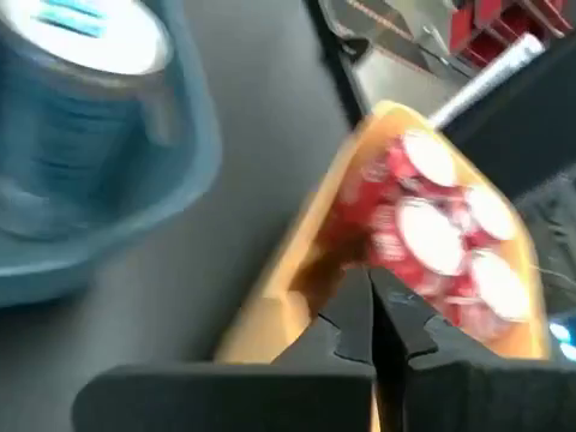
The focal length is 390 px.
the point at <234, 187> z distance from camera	33.0 centimetres
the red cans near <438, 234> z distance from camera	23.2 centimetres
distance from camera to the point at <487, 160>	125.1 centimetres
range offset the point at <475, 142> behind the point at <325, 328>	112.7 centimetres
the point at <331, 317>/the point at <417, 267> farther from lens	the point at <417, 267>
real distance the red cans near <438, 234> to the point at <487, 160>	118.9 centimetres
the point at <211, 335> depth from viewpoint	25.2 centimetres
